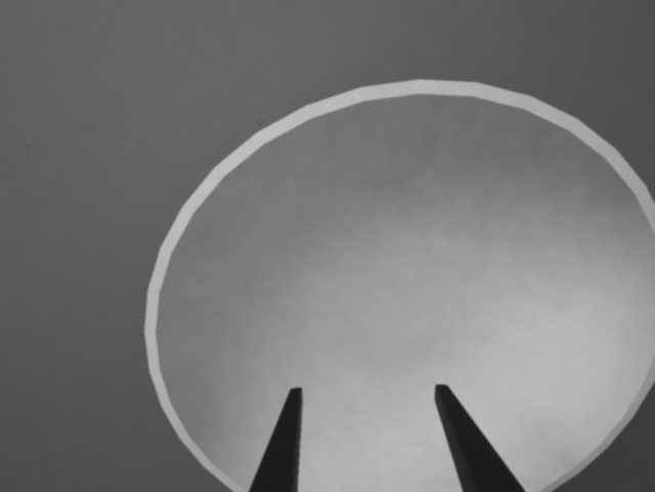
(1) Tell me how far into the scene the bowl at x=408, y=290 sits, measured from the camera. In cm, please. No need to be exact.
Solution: 16cm
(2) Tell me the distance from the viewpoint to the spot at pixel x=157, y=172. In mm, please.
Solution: 143mm
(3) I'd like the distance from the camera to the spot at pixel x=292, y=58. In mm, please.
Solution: 131mm
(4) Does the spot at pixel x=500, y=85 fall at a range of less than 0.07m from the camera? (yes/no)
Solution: no
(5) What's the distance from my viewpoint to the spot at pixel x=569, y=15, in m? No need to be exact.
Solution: 0.13m
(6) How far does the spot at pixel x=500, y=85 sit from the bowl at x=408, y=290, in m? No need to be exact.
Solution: 0.08m
